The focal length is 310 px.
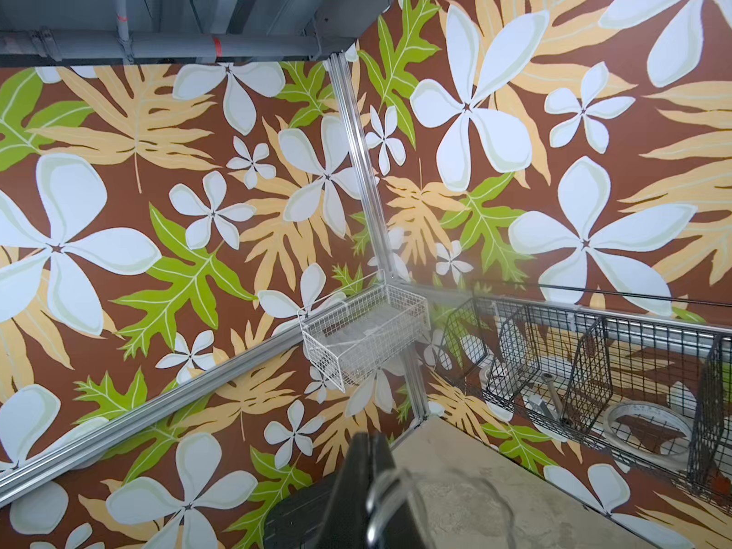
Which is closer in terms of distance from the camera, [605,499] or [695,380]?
[695,380]

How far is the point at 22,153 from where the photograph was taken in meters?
0.446

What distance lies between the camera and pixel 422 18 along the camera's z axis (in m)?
0.523

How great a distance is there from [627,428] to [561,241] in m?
0.311

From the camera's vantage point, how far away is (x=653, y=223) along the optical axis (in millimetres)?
382

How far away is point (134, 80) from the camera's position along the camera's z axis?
517 millimetres

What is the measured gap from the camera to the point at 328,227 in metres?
0.752

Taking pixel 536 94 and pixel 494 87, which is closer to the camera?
pixel 536 94

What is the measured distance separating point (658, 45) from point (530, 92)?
0.135 m

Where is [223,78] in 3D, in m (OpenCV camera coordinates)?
(-0.277, -0.354, 0.597)

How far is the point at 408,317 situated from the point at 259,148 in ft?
1.569

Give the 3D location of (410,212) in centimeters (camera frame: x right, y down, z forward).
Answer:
(10.5, -13.5, 72.3)

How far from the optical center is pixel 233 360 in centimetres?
62.1

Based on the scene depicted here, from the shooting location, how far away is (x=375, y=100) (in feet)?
2.251

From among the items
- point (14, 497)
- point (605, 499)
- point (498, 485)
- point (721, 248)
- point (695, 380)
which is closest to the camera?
point (721, 248)

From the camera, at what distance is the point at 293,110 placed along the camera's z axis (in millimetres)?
683

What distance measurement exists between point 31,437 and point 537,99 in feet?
2.902
